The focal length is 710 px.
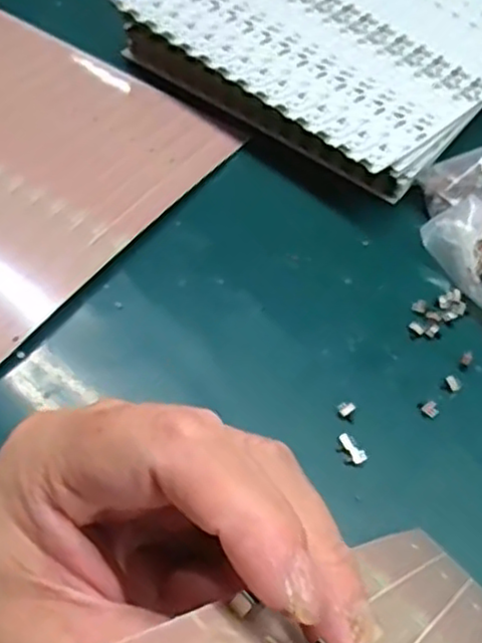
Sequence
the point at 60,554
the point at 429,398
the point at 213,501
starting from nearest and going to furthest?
1. the point at 213,501
2. the point at 60,554
3. the point at 429,398

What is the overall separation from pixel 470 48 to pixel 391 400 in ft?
1.03

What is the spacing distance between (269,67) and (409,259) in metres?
0.17

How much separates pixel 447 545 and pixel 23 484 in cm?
25.4

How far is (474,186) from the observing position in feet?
1.53

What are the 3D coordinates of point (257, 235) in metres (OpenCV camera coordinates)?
(0.011, -0.055, 0.466)

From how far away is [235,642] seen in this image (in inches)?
5.20

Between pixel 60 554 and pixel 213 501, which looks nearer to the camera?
pixel 213 501

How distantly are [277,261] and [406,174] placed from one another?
0.10m

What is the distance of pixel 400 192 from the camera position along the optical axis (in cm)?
48.2

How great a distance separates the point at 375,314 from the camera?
42.9cm

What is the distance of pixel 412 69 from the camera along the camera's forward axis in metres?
0.53

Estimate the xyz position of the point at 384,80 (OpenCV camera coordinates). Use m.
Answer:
(0.102, -0.168, 0.516)

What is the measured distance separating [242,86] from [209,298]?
15.1 cm

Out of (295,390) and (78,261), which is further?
(78,261)

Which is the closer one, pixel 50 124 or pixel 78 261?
pixel 78 261

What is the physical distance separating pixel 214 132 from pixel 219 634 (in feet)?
1.42

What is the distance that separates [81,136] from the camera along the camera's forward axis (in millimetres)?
504

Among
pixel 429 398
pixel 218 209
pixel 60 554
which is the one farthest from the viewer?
pixel 218 209

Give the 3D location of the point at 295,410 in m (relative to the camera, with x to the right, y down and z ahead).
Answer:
(0.030, 0.049, 0.385)

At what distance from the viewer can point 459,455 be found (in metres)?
0.37

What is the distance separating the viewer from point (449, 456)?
37.0 cm

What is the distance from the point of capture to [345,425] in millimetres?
381
